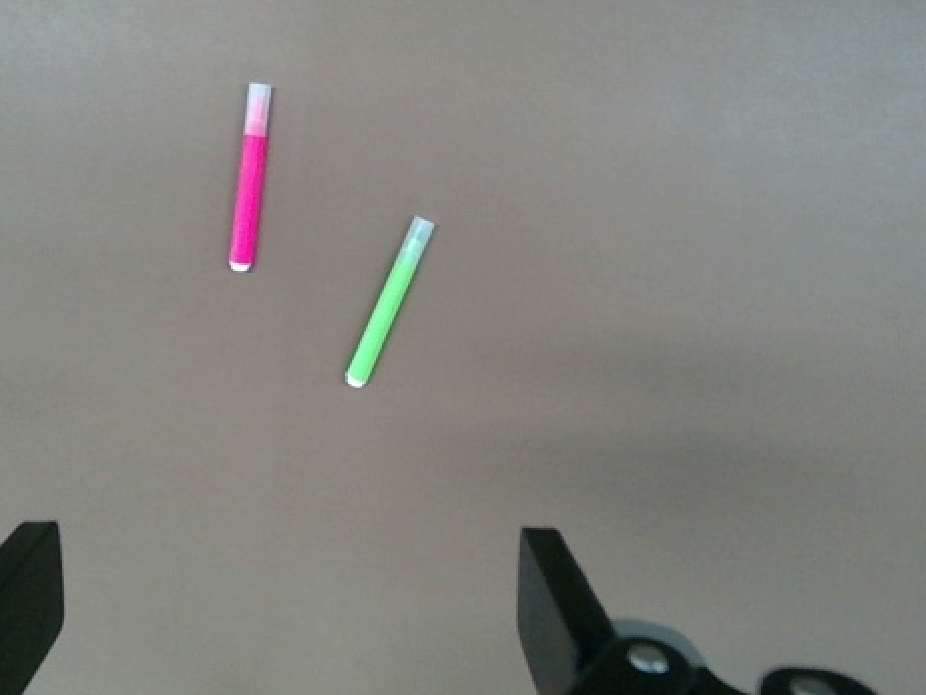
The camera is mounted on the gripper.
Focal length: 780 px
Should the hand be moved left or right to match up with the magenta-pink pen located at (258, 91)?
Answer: left
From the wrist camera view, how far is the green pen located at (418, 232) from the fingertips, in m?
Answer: ~0.400m
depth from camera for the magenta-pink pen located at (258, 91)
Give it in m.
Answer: ~0.538m
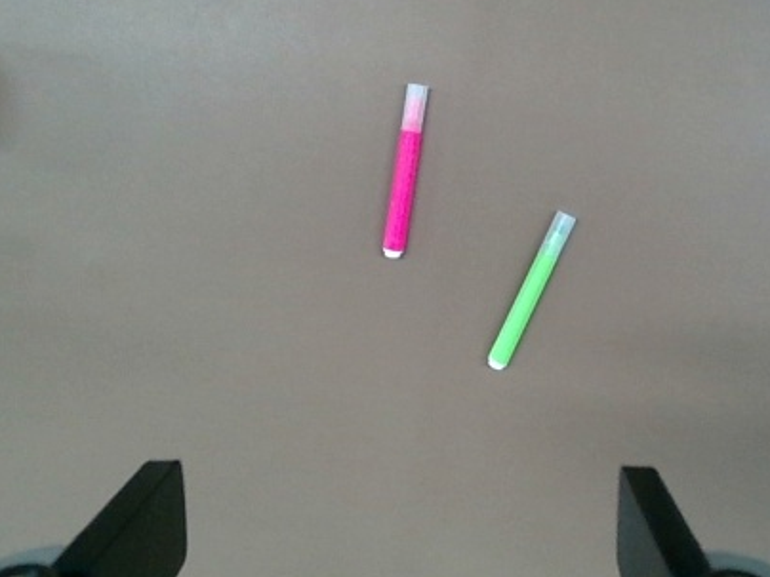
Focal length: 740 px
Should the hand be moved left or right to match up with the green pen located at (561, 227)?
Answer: right
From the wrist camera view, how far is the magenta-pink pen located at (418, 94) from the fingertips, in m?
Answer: ~0.416m
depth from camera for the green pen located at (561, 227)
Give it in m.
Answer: ~0.558m
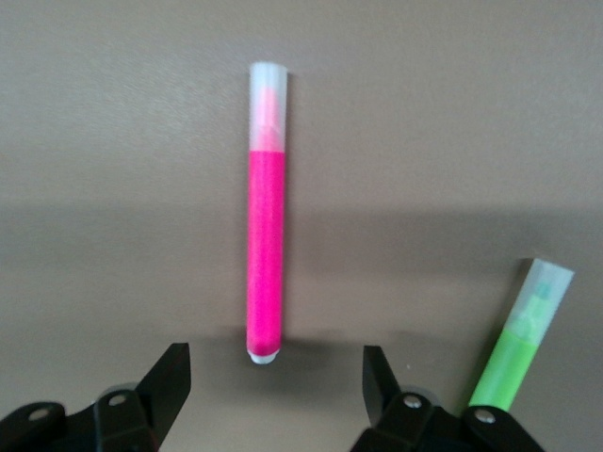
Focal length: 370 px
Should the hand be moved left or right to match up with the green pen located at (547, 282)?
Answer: right
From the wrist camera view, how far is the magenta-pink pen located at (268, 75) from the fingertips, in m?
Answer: ~0.123m
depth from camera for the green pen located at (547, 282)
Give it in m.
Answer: ~0.155m
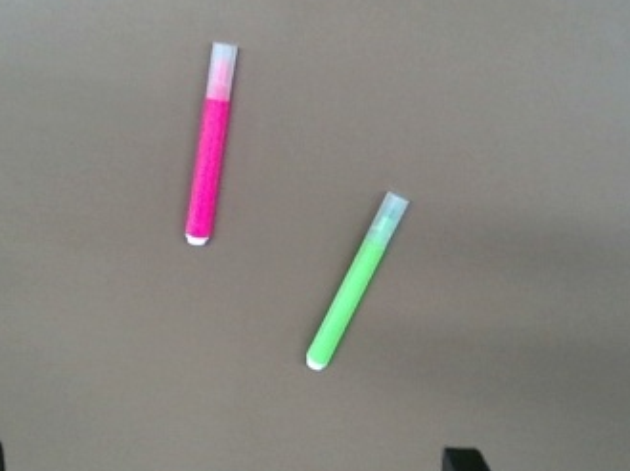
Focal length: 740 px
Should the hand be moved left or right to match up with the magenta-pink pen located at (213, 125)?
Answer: left
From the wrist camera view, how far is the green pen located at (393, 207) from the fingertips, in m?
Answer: ~0.337m
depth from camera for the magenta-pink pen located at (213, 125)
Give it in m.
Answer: ~0.477m
